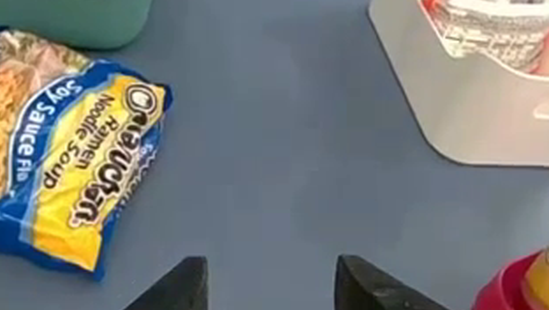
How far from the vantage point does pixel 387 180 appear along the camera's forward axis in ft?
1.179

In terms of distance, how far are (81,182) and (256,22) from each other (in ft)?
0.708

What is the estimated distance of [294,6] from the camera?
0.459 meters

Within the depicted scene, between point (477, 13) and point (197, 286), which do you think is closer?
point (197, 286)

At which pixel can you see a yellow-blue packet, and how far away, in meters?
(32, 148), 0.263 meters

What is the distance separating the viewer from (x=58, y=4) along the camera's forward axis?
326 mm

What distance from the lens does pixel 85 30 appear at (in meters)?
0.343

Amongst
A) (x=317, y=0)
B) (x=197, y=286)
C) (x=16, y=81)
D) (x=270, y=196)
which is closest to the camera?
(x=197, y=286)

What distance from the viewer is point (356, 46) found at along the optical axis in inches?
17.45

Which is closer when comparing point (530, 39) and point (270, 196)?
point (270, 196)

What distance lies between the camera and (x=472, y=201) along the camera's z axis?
0.365m

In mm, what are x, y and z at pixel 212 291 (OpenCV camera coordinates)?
(-31, 67, 275)

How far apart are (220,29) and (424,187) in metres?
0.180

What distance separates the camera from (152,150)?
1.003 feet

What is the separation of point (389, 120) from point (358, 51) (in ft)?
0.232

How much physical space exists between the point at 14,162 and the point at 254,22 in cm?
22.8

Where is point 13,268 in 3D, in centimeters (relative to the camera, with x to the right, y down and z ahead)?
(-12.2, 5.3, 25.5)

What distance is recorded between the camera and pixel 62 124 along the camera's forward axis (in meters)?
0.275
